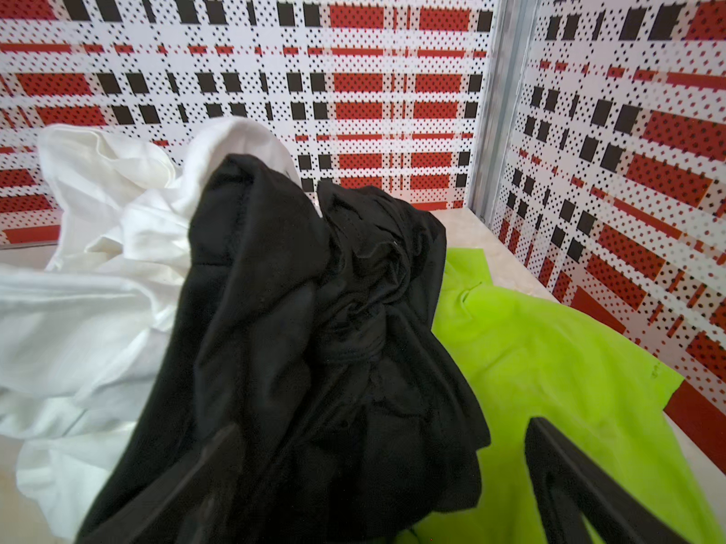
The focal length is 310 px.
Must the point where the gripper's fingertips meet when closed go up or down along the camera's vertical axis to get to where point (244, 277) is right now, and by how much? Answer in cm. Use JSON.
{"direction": "up", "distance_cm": 4.7}

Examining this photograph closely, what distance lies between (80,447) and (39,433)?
0.017 metres

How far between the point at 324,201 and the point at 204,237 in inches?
2.60

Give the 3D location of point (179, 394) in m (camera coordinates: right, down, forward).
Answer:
(-0.057, 0.036, 0.102)

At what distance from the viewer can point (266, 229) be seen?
0.370 feet

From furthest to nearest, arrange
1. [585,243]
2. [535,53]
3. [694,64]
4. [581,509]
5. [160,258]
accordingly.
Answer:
[535,53] > [585,243] > [694,64] > [160,258] > [581,509]

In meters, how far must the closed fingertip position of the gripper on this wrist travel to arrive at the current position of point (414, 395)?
0.075

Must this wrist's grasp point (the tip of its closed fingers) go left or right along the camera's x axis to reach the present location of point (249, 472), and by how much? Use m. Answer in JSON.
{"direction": "left", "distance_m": 0.046}

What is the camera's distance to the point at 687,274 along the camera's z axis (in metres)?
0.228

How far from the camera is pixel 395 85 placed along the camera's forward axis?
423mm

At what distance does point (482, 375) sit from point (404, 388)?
0.078 meters

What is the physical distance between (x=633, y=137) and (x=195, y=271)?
360 mm

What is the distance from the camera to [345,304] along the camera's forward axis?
0.560 feet

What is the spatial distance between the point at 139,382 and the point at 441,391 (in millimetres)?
126

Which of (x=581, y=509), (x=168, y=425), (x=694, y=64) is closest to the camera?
(x=581, y=509)

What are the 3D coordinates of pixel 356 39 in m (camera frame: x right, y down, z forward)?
(-0.007, -0.281, 0.389)

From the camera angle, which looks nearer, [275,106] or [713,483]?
[713,483]

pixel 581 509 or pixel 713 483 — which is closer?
pixel 581 509

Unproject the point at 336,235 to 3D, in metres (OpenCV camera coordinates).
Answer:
(-0.013, -0.018, 0.161)

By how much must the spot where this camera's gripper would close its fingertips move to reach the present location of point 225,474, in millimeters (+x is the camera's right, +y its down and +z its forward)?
(-49, 10, 4)

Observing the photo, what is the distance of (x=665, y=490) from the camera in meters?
0.150

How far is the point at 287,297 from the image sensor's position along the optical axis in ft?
0.415

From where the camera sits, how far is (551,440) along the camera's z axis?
0.077 m

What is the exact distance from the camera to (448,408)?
0.151 m

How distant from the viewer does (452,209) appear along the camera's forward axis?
0.526 meters

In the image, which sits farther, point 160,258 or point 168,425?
point 160,258

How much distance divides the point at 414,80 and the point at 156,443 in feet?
1.517
